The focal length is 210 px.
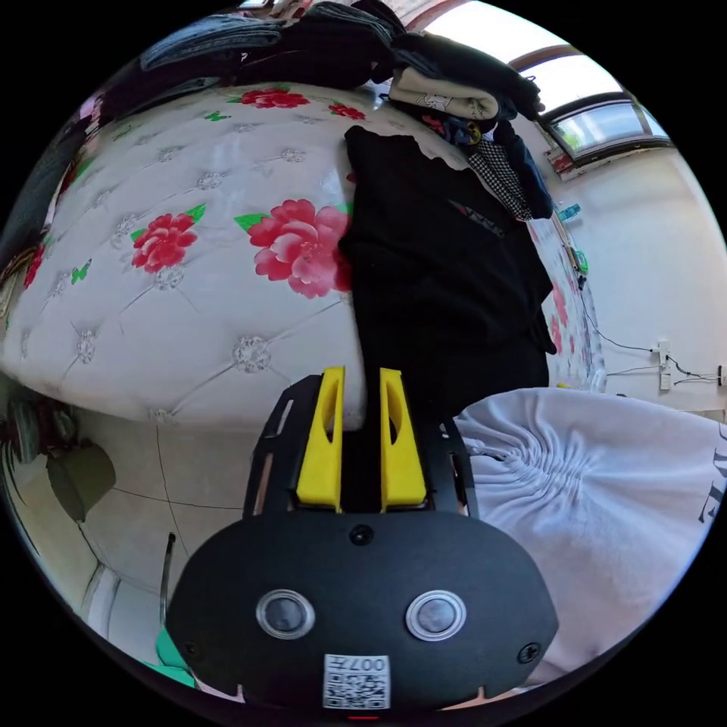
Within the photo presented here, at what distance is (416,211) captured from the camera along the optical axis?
26.3cm

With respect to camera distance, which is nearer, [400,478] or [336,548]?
[336,548]

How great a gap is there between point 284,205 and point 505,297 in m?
0.372

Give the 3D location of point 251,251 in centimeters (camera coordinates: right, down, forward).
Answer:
(-12.0, -12.1, 18.4)

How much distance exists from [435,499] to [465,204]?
19.77 inches

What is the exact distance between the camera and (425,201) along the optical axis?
27.9 centimetres

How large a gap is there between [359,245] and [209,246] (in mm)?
164

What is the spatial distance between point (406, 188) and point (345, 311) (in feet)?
0.782

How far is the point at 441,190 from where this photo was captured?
0.308m

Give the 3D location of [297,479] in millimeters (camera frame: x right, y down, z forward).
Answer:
(-24, 38, 64)

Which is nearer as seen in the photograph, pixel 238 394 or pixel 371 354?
pixel 238 394

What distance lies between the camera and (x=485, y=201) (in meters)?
0.385

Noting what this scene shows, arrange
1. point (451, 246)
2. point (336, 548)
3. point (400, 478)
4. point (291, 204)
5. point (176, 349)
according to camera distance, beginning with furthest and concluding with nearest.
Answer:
point (451, 246) → point (291, 204) → point (176, 349) → point (400, 478) → point (336, 548)

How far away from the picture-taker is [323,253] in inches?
8.56

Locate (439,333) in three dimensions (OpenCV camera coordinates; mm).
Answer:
(93, -44, 262)

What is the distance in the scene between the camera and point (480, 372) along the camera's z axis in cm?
29.7

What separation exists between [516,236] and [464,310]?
406 millimetres

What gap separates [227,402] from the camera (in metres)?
0.169

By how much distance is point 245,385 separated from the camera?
6.92 inches

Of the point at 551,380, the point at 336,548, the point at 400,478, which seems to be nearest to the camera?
the point at 336,548

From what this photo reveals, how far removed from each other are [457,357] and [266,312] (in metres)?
0.242

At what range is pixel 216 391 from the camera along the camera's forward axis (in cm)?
16.5
